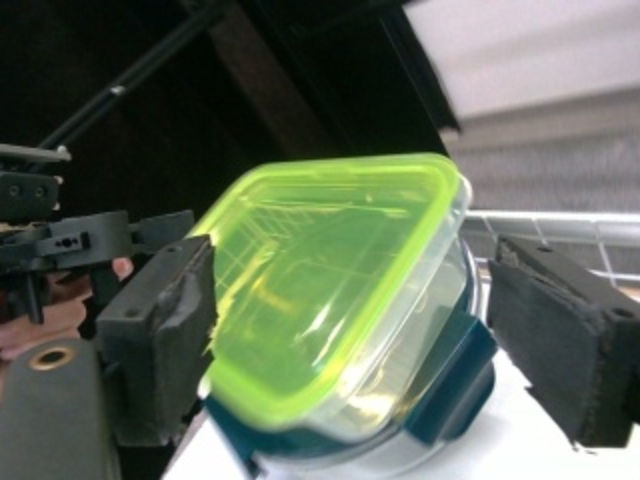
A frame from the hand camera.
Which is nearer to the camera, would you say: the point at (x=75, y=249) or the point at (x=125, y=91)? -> point at (x=75, y=249)
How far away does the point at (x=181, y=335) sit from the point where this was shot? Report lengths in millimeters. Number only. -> 84
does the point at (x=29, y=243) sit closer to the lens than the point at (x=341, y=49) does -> yep
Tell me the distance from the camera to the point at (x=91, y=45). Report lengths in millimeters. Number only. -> 1060
